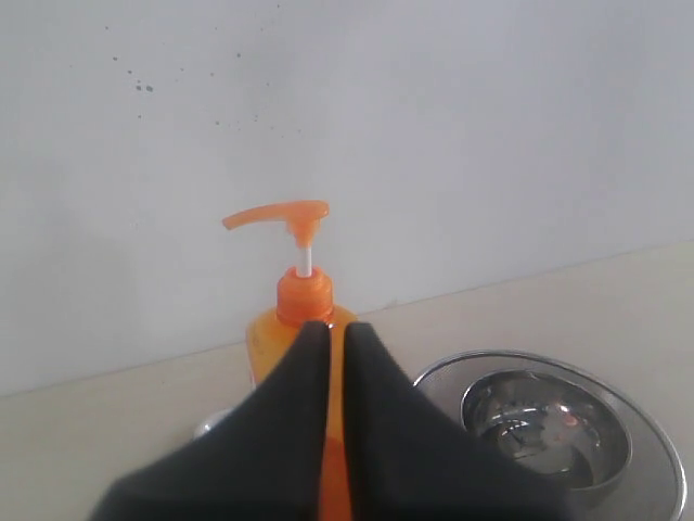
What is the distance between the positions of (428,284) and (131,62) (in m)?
0.462

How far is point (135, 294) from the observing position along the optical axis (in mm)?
601

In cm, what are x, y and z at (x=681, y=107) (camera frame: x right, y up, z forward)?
(48.4, 18.5, 77.6)

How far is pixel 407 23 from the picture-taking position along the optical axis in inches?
22.53

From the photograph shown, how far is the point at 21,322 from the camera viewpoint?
1.850 feet

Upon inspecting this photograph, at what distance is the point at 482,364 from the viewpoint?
531mm

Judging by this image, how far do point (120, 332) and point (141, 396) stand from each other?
76mm

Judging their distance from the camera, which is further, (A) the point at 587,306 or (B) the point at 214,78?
(A) the point at 587,306

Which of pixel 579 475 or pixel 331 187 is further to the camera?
pixel 331 187

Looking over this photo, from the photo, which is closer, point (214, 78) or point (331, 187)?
point (214, 78)

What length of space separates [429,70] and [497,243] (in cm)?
28.1

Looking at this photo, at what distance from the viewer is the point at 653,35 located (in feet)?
2.281

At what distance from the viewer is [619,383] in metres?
0.603

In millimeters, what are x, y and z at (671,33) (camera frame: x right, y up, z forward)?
(428, 266, 706)

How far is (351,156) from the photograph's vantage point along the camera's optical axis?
621mm

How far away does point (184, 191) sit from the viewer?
0.571 meters

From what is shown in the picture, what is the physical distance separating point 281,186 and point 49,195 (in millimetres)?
231

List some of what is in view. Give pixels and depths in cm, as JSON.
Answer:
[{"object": "orange soap bottle", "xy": [300, 309], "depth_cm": 32.5}]
